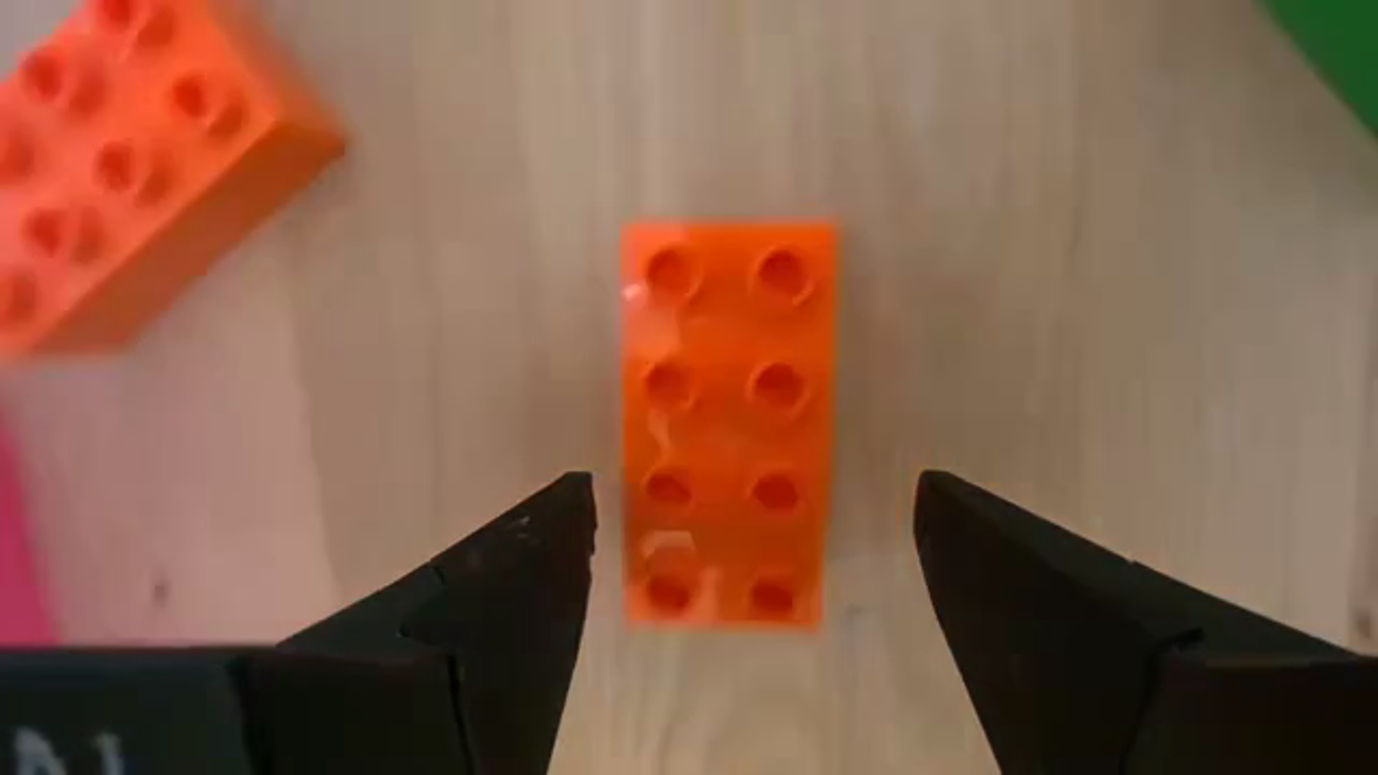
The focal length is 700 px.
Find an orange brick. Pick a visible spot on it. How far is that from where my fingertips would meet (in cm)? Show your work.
Where the fingertips would meet: pixel (759, 517), depth ≈ 11.0 cm
Orange brick: pixel (728, 420), depth ≈ 10.3 cm
Forward = object depth - fingertip depth = 10.3 - 11.0 = -0.7 cm
Right of the fingertips ≈ -0.5 cm
Down from the fingertips ≈ -1.5 cm
Total distance = √(forward² + right² + down²) = √((-0.7)² + (-0.5)² + (-1.5)²) = 1.7 cm
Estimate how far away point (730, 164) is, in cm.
11.9
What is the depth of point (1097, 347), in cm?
11.9
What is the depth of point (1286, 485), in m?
0.120
